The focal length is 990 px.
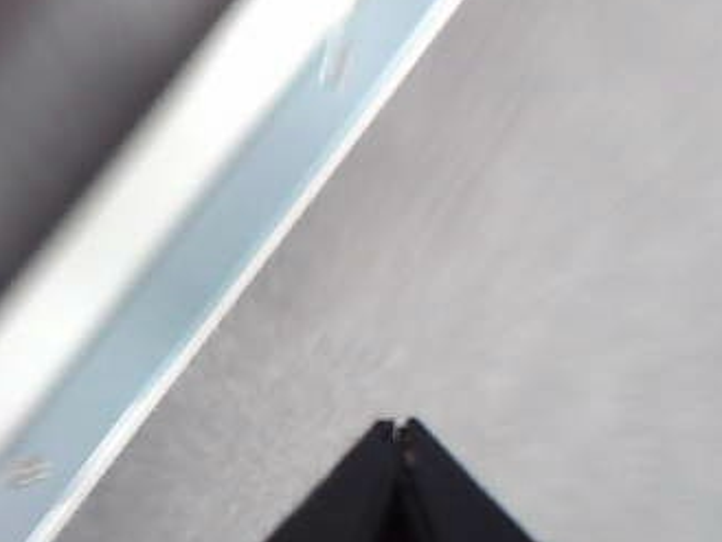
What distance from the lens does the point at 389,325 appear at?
0.977 feet

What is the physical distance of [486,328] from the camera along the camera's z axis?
0.989 feet

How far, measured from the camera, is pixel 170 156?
25.0 cm

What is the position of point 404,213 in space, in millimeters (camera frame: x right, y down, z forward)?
(13, -17, 301)

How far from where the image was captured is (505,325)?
0.30 metres

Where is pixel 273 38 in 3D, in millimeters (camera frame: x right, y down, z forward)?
(-22, -60, 255)

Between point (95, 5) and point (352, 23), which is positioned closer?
point (352, 23)

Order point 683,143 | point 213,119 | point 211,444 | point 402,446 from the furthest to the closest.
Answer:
point 683,143, point 211,444, point 213,119, point 402,446

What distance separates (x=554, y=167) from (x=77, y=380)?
6.13 inches

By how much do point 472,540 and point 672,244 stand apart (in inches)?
9.27

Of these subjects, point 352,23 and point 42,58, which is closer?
point 352,23

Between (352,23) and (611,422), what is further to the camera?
(611,422)

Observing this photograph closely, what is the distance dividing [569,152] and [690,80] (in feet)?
0.16

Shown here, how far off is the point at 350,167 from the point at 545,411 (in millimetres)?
95

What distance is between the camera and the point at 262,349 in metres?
0.29

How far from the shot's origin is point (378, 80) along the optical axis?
0.834ft

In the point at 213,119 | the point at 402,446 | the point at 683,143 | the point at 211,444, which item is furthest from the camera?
the point at 683,143

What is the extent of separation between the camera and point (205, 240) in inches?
9.72

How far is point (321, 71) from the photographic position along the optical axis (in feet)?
0.83

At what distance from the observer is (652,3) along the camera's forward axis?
317 millimetres

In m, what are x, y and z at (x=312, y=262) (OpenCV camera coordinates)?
(-0.014, -0.003, 0.297)

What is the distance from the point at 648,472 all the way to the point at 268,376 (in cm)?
12.0

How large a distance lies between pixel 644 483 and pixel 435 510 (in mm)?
220
